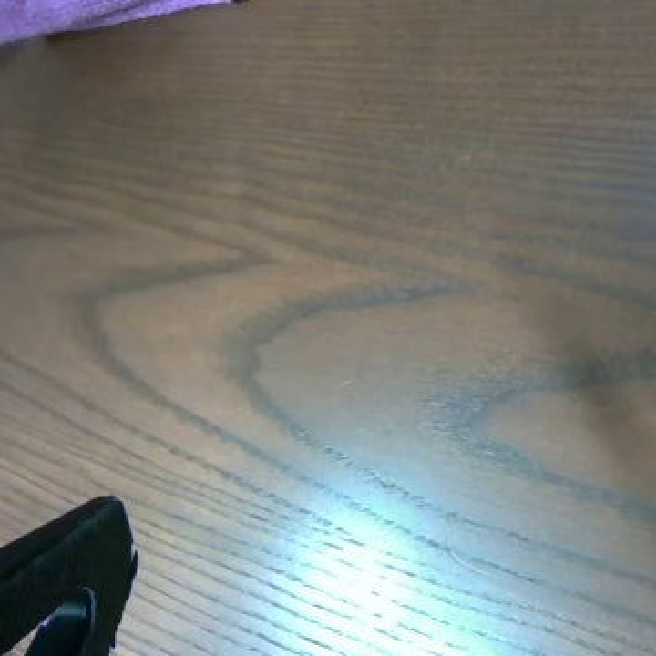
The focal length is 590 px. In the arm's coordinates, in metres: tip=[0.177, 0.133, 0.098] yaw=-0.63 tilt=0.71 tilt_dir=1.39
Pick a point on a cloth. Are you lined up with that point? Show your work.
Cloth: at (6, 28)
Where the gripper would land if it went straight down: (527, 492)
Offset right in the picture ≈ -0.241 m
Offset up in the picture ≈ 0.217 m
Picture right, in the arm's axes = (cos(yaw), sin(yaw)) = (cos(-0.63), sin(-0.63)) = (0.808, -0.589)
Picture up, in the arm's axes = (-sin(yaw), cos(yaw)) = (0.589, 0.808)
Move = offset right · picture right + offset up · picture up = -0.241 · (0.808, -0.589) + 0.217 · (0.589, 0.808) = (-0.067, 0.317) m
New position = tip + move = (0.177, 0.133) + (-0.067, 0.317) = (0.110, 0.450) m
Distance to move = √((-0.067)² + 0.317²) = 0.324 m
Lined up (within 0.02 m)? 0.324 ≥ 0.02, so no
